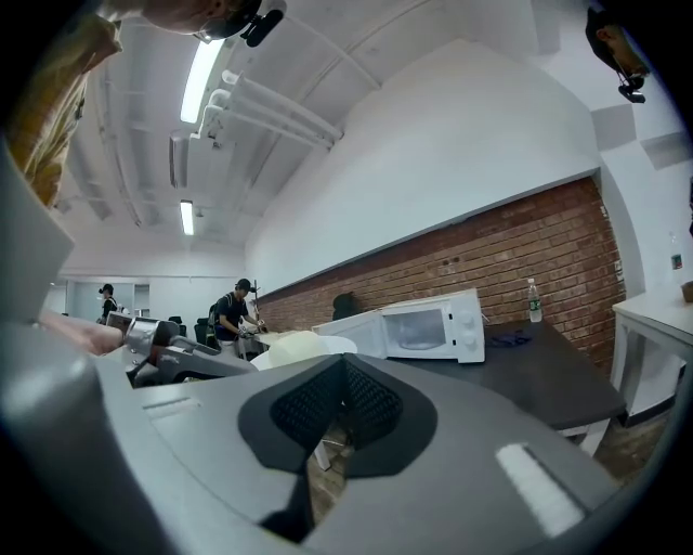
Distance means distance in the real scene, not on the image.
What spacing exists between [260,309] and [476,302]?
4.048m

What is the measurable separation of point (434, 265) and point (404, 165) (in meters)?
0.759

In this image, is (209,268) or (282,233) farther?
(209,268)

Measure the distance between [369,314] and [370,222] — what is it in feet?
2.666

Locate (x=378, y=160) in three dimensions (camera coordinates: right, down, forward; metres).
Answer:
(0.259, -0.948, 1.188)

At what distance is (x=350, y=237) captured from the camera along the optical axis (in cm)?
141.2

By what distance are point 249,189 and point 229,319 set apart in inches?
85.83

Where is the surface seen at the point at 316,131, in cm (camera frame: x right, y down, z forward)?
(-34.3, -160.8, 147.3)

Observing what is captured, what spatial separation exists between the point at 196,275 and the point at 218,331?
2970 mm

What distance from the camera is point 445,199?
864mm

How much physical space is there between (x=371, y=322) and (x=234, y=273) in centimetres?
487.0

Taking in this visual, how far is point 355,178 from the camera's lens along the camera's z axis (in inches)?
53.61

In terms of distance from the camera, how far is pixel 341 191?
148.8 cm

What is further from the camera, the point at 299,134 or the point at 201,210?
the point at 201,210

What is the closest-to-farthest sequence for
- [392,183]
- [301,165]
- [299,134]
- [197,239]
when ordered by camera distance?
[392,183] → [299,134] → [301,165] → [197,239]

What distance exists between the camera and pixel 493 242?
0.782 metres

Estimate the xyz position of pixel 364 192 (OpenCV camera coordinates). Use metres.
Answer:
(0.145, -0.701, 1.297)

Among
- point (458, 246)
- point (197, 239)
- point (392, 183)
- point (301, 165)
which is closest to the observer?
point (458, 246)

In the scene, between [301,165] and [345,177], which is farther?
[301,165]

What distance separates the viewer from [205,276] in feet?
11.974

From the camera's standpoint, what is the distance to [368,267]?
1433 millimetres

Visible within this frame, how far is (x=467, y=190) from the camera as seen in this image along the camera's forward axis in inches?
30.24

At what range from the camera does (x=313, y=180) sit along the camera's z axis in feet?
6.019
